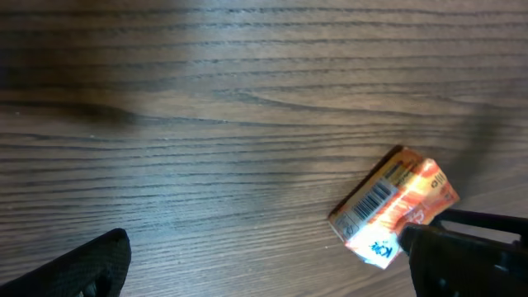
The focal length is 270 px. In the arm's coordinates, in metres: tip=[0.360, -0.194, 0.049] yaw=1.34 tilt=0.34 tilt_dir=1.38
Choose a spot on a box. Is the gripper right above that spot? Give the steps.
Box: at (406, 193)
Where the gripper would land: (227, 168)
Offset right in the image ≈ 0.104 m
Offset up in the image ≈ -0.023 m
Image right, in the arm's axes = (cos(yaw), sin(yaw)) = (cos(1.34), sin(1.34)) = (0.229, 0.973)
Image up, in the arm's axes = (-sin(yaw), cos(yaw)) = (-0.973, 0.229)
Move = offset right × image right + offset up × image up = 0.104 × (0.229, 0.973) + (-0.023) × (-0.973, 0.229) = (0.046, 0.096) m
New position = tip + move = (0.360, -0.194) + (0.046, 0.096) = (0.406, -0.098) m
Distance to move = √(0.046² + 0.096²) = 0.106 m
Lined up (within 0.02 m)? 0.106 ≥ 0.02, so no
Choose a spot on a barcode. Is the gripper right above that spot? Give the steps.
Barcode: at (382, 190)
Where the gripper would land: (227, 168)
Offset right in the image ≈ 0.095 m
Offset up in the image ≈ -0.026 m
Image right, in the arm's axes = (cos(yaw), sin(yaw)) = (cos(1.34), sin(1.34)) = (0.229, 0.973)
Image up, in the arm's axes = (-sin(yaw), cos(yaw)) = (-0.973, 0.229)
Move = offset right × image right + offset up × image up = 0.095 × (0.229, 0.973) + (-0.026) × (-0.973, 0.229) = (0.047, 0.086) m
New position = tip + move = (0.360, -0.194) + (0.047, 0.086) = (0.407, -0.108) m
Distance to move = √(0.047² + 0.086²) = 0.098 m
Lined up (within 0.02 m)? 0.098 ≥ 0.02, so no
